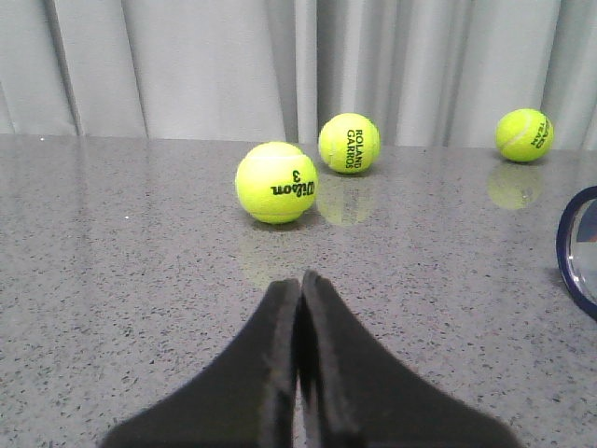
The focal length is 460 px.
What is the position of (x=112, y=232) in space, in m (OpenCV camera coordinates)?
(-0.147, 0.023, 0.363)

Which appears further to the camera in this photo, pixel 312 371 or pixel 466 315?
pixel 466 315

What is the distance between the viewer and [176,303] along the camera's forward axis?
27.5 cm

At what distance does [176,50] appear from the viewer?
603 millimetres

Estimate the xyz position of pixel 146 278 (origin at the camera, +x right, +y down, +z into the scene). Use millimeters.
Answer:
(-100, 49, 301)

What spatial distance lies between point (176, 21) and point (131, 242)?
13.99 inches

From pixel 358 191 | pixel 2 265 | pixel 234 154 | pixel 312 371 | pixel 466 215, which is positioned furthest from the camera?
pixel 234 154

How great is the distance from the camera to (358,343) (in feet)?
0.28

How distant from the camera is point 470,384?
219mm

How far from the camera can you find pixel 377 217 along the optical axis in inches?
15.91

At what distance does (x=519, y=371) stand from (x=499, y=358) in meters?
0.01

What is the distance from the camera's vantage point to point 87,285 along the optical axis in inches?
11.50

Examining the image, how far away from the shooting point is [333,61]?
61.7cm

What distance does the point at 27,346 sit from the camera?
237 millimetres

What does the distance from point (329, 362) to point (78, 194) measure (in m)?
0.42

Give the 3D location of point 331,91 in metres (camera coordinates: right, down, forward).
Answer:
(0.045, -0.154, 0.633)

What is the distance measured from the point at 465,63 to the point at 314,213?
1.166 ft

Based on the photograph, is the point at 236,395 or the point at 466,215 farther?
the point at 466,215

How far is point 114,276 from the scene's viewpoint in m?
0.30

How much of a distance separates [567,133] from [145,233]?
1.921 ft

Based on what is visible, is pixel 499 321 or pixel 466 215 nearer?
pixel 499 321

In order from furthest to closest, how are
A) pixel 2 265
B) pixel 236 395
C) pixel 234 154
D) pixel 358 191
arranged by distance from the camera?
pixel 234 154
pixel 358 191
pixel 2 265
pixel 236 395

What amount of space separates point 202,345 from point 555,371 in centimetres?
17.8
